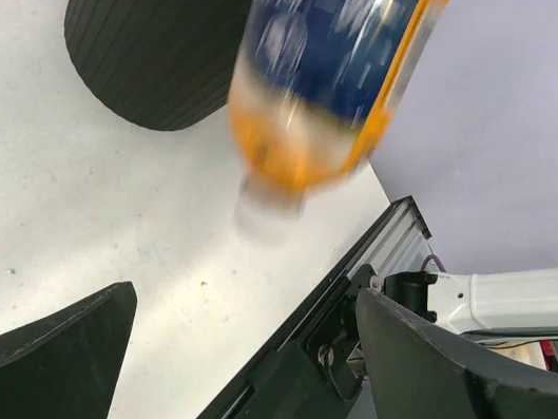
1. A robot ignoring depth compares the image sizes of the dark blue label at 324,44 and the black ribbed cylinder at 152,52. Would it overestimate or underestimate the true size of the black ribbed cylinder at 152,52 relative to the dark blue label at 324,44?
Underestimate.
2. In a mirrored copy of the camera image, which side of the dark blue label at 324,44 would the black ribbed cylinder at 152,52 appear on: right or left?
Right.
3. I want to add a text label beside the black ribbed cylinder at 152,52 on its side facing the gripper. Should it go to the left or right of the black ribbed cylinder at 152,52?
Right.
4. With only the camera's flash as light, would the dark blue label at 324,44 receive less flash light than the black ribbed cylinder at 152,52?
No.
